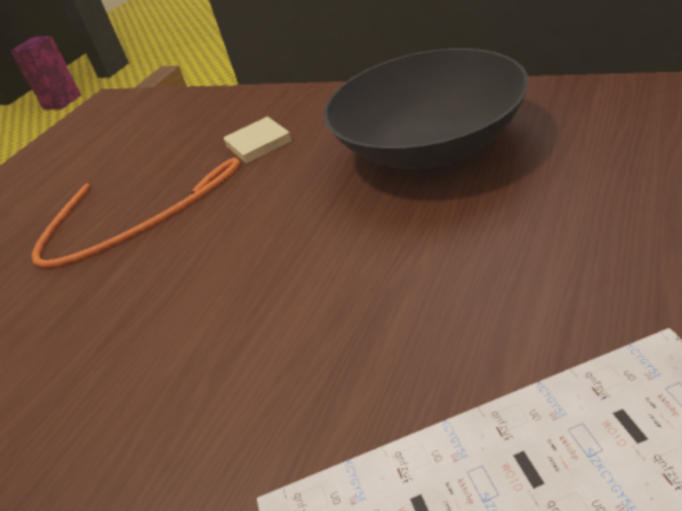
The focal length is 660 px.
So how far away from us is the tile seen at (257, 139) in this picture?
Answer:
650 millimetres
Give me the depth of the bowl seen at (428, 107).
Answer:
623 millimetres
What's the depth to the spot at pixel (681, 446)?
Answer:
301 millimetres
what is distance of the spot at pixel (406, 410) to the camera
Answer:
374 millimetres
